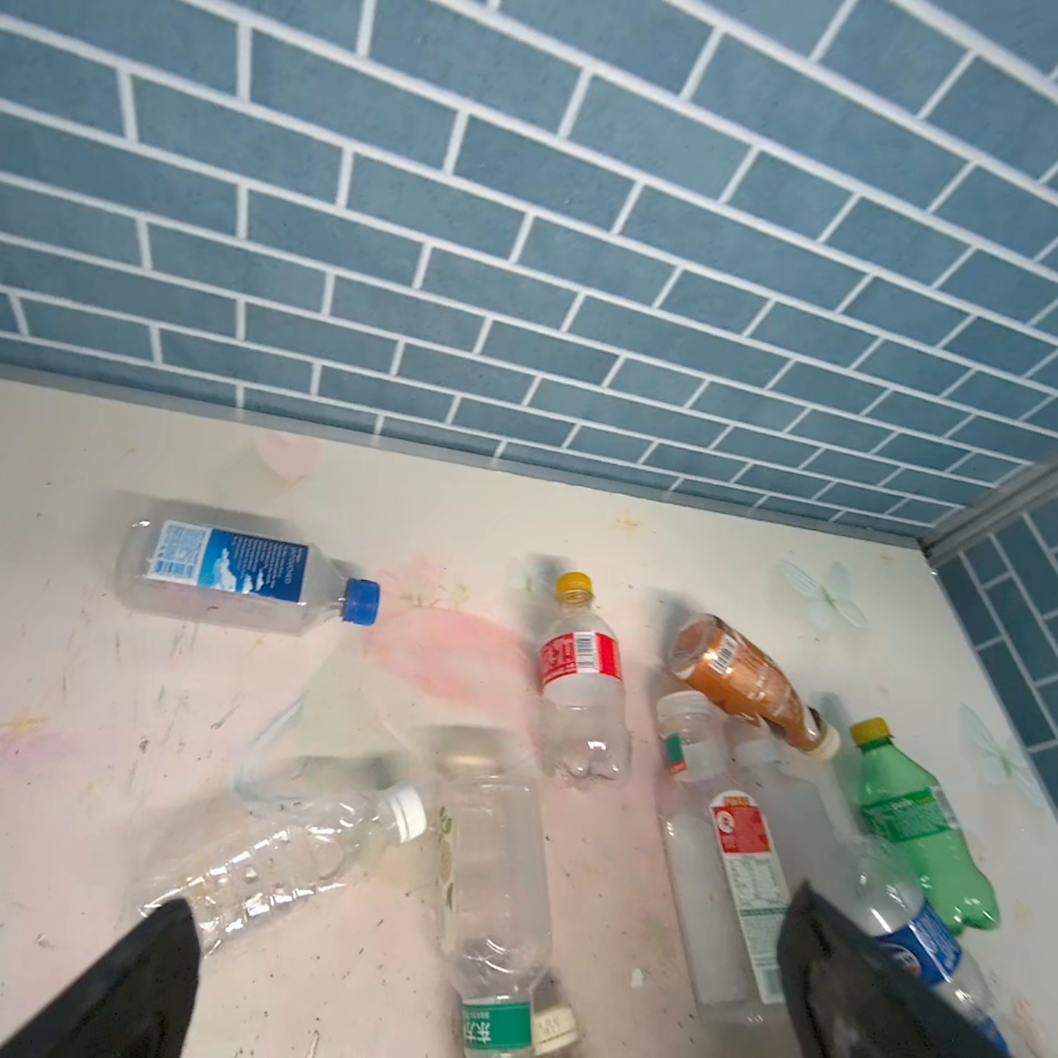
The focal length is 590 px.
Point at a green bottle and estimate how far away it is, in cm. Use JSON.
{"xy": [905, 806], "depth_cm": 48.8}
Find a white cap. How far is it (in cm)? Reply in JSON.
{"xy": [405, 802], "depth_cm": 36.3}
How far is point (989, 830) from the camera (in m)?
0.585
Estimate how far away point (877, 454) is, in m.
0.667
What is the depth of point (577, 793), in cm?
45.0
